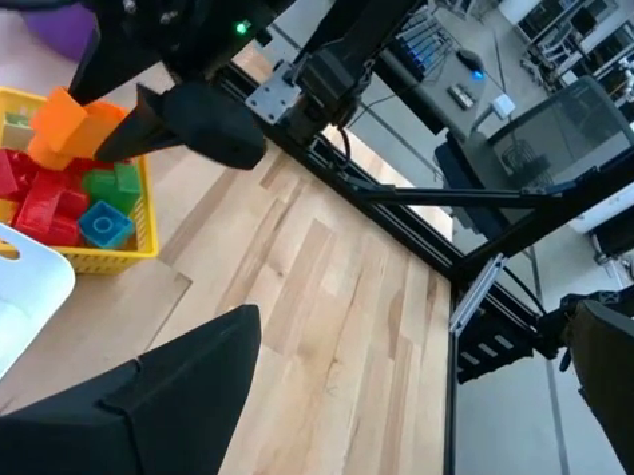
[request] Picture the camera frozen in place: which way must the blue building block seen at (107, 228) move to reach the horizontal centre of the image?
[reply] right
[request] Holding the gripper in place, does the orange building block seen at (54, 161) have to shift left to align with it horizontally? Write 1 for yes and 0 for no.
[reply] 0
